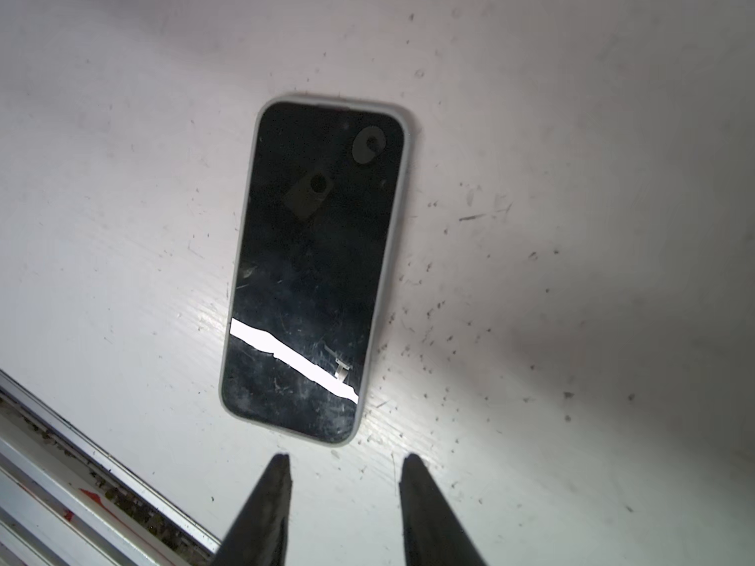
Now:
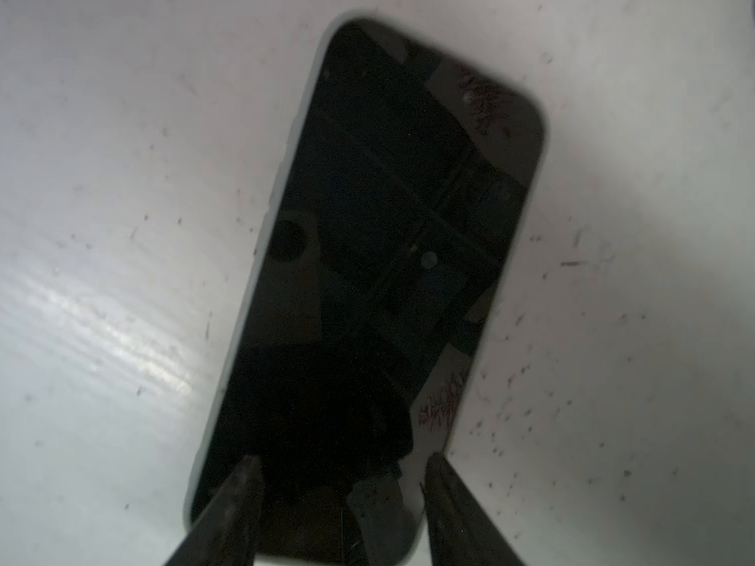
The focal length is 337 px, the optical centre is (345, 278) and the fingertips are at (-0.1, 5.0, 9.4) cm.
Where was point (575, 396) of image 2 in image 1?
[492, 323]
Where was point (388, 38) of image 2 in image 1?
[293, 107]
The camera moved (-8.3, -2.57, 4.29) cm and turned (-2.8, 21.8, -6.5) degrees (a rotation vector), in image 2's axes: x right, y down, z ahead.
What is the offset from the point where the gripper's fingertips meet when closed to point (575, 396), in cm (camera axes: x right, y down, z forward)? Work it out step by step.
In image 1: (492, 323)
Lens distortion: small
With the camera's turn undone = (492, 323) rotated by (2.8, -21.8, 6.5) degrees = (351, 311)
Disparity in x = 351 - 575 = -224 px
Pixels from centre = 351 - 345 = 6 px
Depth = (focal length * move right - pixels from centre * move ahead) / disparity = (337 * (-8.3) - 6 * 4.29) / (-224) = (-2797.1 - 25.74) / (-224) = -2822.84 / (-224) = 12.6 cm
Right of the camera: about 8.6 cm
Down from the camera: about 4.1 cm
From the fingertips = (right, down, depth) - fingertips = (8.6, 4.1, 12.6) - (-0.1, 5.0, 9.4) = (8.7, -0.9, 3.2) cm
Would the fingertips close on that exact spot? no
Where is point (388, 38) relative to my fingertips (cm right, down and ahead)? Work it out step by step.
In image 1: (293, 107)
Lens distortion: small
With the camera's turn undone = (293, 107) rotated by (2.8, -21.8, 6.5) degrees = (168, 47)
Disparity in x = 168 - 388 = -220 px
Pixels from centre = 168 - 345 = -177 px
Depth = (focal length * move right - pixels from centre * move ahead) / disparity = (337 * (-8.3) - (-177) * 4.29) / (-220) = (-2797.1 - (-759.33)) / (-220) = -2037.77 / (-220) = 9.3 cm
Right of the camera: about 1.2 cm
Down from the camera: about -6.2 cm
From the fingertips = (right, down, depth) - fingertips = (1.2, -6.2, 9.3) - (-0.1, 5.0, 9.4) = (1.3, -11.2, -0.1) cm
Would the fingertips close on that exact spot? no
